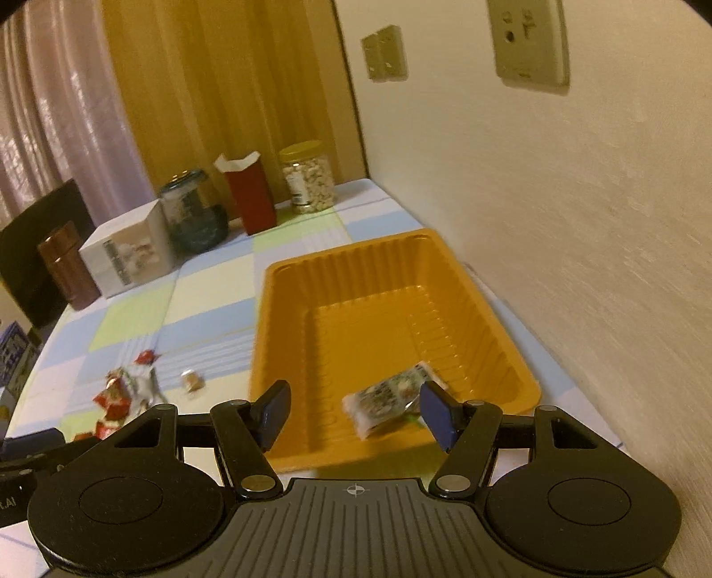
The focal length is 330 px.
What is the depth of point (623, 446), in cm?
19.6
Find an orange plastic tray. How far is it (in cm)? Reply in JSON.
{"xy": [285, 311], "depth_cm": 37.0}
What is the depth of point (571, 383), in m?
0.26
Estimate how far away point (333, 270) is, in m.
0.40
